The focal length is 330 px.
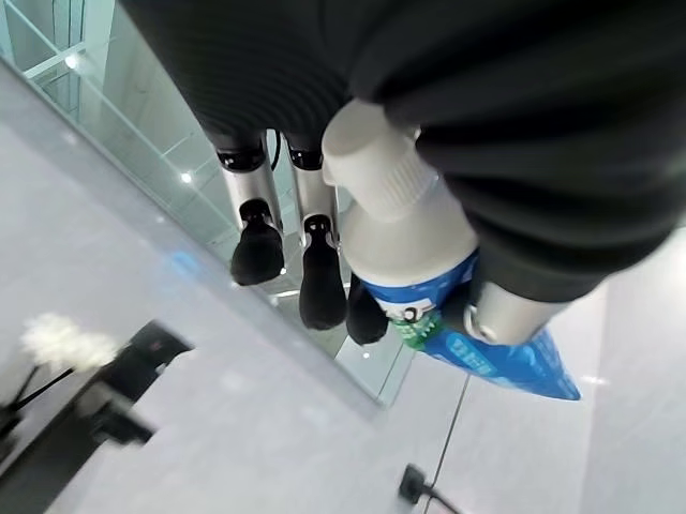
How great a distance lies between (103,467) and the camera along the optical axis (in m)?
0.341

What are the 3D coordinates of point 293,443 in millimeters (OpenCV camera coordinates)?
(-79, 248, 491)

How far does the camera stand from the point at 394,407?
2.105 ft

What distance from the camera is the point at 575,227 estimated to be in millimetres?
60

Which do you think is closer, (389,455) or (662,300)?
(389,455)

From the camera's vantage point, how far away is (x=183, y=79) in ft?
0.237

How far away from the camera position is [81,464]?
0.270m

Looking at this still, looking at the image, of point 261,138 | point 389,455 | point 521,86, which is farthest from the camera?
point 389,455

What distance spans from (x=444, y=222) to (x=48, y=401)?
0.384 m

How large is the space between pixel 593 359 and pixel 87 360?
1281 mm

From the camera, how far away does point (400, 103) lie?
6.0cm

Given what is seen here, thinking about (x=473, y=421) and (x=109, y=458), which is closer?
(x=109, y=458)

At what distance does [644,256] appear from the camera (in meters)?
0.063

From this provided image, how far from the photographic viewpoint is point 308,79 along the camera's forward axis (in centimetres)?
6.8

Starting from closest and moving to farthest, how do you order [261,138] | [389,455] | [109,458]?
1. [261,138]
2. [109,458]
3. [389,455]

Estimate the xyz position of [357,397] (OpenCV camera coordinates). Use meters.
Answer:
(0.018, 0.215, 0.584)

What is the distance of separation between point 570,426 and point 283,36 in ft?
4.283

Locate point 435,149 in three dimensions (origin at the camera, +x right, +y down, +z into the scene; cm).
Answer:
(1.7, -2.4, 6.5)

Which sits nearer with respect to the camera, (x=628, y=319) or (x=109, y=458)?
(x=109, y=458)

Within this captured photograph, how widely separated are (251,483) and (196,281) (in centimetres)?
27.6

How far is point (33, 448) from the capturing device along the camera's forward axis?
0.266 metres

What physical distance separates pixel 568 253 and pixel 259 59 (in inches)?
2.79

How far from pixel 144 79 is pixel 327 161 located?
48.0 cm
